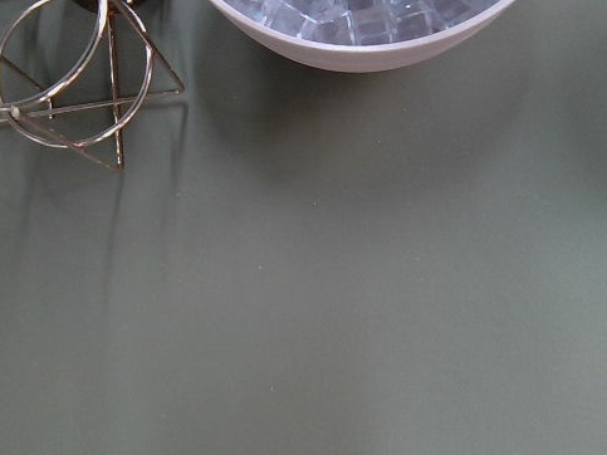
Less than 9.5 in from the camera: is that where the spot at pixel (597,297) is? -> no
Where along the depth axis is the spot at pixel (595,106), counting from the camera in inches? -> about 13.4 in
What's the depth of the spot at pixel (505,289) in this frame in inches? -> about 13.0 in
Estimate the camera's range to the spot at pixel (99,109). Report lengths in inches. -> about 14.3 in
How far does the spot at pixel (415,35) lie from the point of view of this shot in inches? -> about 11.7 in
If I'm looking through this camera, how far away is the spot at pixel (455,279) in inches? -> about 13.1 in
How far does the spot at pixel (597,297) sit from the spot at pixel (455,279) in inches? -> about 3.0 in
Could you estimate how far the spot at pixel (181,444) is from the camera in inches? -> about 13.2 in
